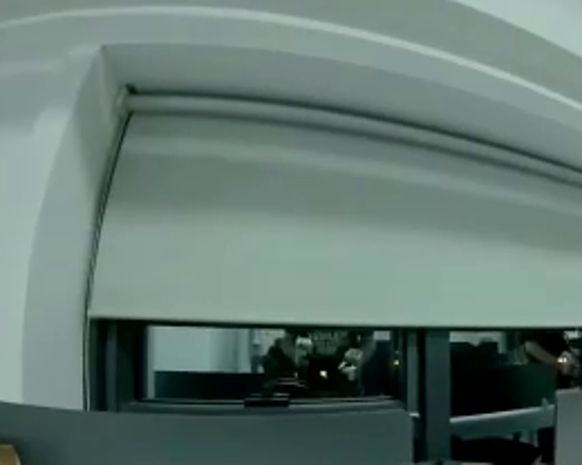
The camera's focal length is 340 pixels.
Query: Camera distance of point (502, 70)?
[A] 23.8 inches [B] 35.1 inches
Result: B
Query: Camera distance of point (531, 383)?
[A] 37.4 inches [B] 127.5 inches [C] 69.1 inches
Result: A
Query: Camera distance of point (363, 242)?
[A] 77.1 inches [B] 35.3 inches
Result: B
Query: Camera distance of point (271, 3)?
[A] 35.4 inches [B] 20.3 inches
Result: A
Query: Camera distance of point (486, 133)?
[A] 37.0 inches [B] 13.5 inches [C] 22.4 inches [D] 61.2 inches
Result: A
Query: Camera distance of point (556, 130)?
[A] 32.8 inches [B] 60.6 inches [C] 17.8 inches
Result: A
